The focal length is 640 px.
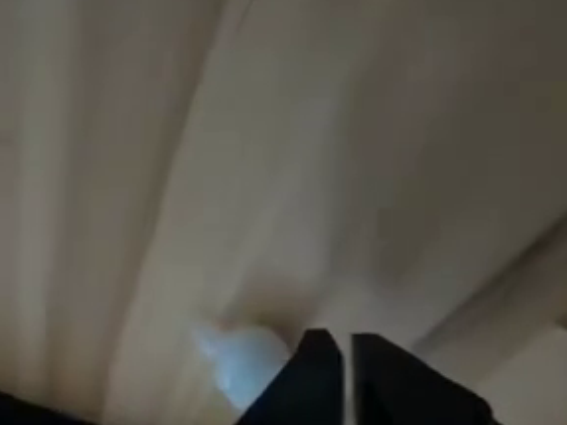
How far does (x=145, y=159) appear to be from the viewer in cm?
10.0

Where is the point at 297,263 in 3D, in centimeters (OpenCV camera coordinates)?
(0.2, 0.9, 10.8)

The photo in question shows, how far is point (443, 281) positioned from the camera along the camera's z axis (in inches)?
4.08

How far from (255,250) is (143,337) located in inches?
1.65

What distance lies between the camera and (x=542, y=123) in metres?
0.08

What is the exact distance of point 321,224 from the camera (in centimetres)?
10.1

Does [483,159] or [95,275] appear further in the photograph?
[95,275]

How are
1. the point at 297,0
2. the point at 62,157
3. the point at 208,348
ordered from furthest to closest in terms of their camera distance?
the point at 208,348, the point at 62,157, the point at 297,0

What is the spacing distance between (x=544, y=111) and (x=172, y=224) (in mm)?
61

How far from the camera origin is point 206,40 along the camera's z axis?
0.273ft

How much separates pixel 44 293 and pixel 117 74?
61mm

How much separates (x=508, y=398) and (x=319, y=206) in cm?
5.9

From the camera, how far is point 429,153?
0.09 metres

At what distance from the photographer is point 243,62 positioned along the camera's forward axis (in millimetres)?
84

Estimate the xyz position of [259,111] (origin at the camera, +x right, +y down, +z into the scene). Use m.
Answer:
(-0.003, -0.014, 0.089)

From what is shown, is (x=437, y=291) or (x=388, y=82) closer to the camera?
(x=388, y=82)

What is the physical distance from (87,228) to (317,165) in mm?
46

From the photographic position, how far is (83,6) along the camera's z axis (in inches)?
3.30

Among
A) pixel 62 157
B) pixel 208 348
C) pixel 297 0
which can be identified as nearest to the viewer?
pixel 297 0

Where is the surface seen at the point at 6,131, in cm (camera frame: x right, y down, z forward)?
(-4.3, -1.3, 10.2)

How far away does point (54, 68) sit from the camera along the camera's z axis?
0.301ft

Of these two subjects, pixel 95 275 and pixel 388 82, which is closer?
pixel 388 82

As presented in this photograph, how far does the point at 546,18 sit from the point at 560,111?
13mm
